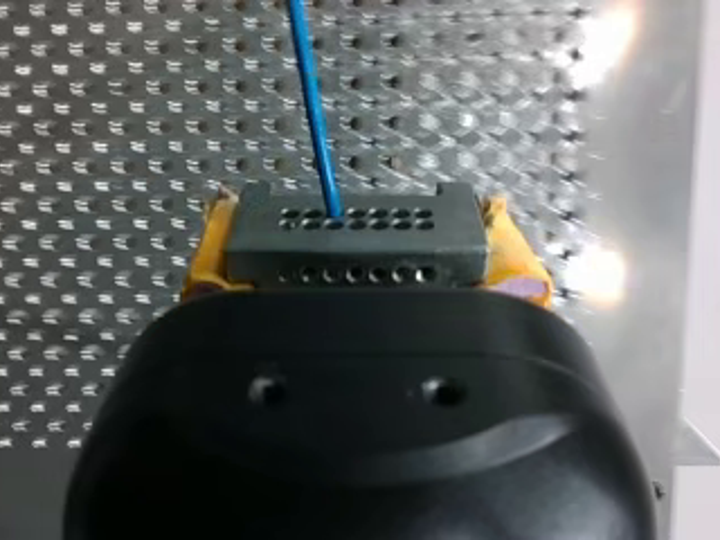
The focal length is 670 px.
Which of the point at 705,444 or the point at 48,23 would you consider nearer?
the point at 48,23

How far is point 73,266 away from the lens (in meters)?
0.357

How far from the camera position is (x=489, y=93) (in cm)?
34.4

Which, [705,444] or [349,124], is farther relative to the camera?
[705,444]

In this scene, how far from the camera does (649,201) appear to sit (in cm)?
34.8

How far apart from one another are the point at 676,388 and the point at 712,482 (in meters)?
0.067

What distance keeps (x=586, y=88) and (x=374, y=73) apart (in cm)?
10.6

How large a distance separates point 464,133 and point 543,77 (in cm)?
4.7

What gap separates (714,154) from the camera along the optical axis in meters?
0.353

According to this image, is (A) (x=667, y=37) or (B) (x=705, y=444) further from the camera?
(B) (x=705, y=444)

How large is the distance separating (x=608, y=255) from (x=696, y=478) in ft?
0.451

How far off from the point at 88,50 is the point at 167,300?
13.6 centimetres

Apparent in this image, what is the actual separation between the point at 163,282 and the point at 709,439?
0.308 m

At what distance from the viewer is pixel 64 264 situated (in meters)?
0.356

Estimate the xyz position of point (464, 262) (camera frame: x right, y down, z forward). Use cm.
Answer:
(1.9, -0.1, 12.1)

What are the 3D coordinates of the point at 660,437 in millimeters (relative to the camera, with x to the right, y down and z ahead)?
(156, 88, 359)

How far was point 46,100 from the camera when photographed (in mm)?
348

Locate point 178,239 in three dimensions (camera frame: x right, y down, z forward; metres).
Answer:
(-0.096, -0.016, 0.353)

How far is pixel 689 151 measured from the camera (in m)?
0.345

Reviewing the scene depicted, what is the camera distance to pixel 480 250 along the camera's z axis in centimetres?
12.0

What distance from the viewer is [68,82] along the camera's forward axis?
347 mm
